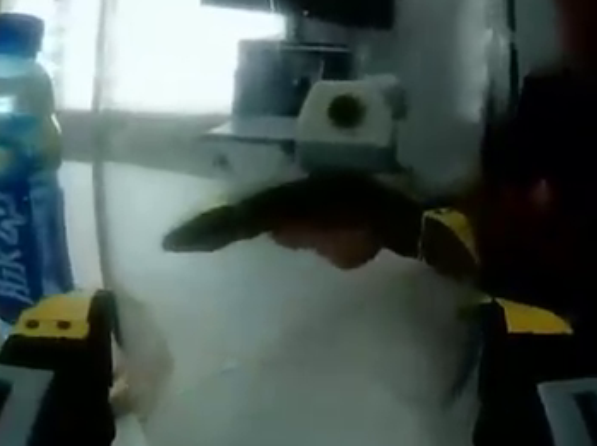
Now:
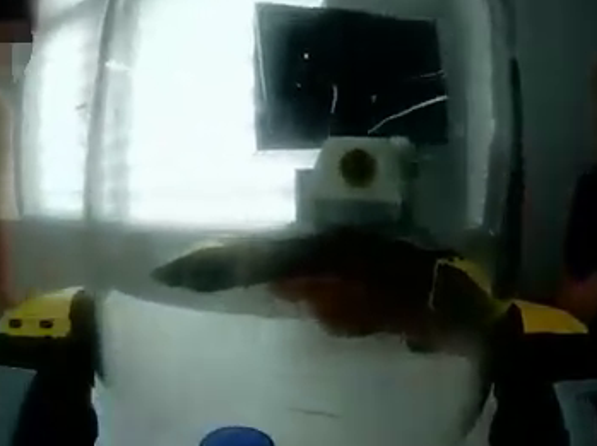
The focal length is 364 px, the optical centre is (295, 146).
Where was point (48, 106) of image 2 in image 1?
[27, 1]
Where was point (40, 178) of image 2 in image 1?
hidden
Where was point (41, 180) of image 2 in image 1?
hidden
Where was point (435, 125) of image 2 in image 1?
[380, 9]
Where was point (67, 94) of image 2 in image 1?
out of view
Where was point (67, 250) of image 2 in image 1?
hidden
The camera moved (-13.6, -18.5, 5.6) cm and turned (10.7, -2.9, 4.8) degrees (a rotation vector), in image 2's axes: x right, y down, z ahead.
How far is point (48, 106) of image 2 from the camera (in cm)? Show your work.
In image 1: (27, 1)
Lens distortion: too large to triangulate
Depth: about 175.8 cm
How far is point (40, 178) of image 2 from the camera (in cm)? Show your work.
In image 1: hidden, so can't triangulate
Depth: about 172.1 cm
